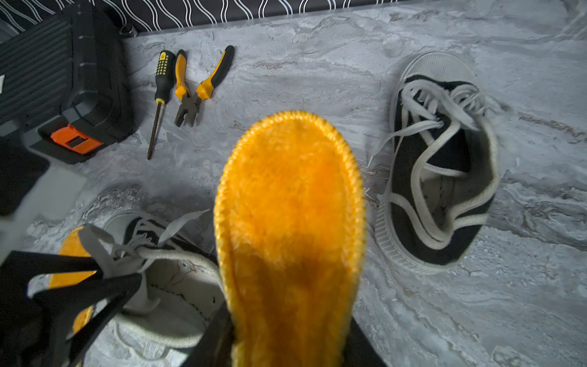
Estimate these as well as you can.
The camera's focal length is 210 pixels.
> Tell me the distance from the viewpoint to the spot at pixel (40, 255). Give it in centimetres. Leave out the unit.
13.8
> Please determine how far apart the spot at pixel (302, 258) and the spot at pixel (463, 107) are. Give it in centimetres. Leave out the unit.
22.1
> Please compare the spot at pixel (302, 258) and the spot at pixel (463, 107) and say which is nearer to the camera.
spot at pixel (302, 258)
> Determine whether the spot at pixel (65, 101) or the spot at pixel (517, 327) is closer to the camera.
spot at pixel (517, 327)
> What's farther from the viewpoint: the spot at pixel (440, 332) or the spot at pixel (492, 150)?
spot at pixel (440, 332)
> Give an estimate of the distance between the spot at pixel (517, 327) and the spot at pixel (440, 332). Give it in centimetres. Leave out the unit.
6.7
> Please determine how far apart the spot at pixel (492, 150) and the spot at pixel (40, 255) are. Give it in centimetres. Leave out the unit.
34.5
